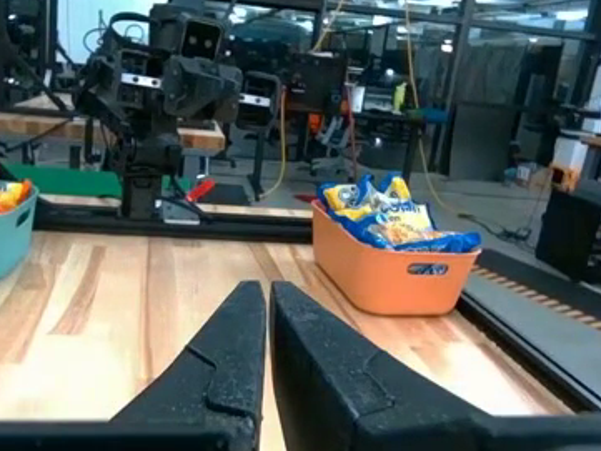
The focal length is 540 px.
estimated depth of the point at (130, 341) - 0.46 m.
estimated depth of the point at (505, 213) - 4.75 m.
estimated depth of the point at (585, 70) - 5.48 m.
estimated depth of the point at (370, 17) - 5.14 m.
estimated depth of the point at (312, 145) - 4.66 m.
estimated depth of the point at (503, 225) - 4.37 m.
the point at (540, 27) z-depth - 5.48 m.
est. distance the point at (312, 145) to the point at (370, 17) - 1.44 m.
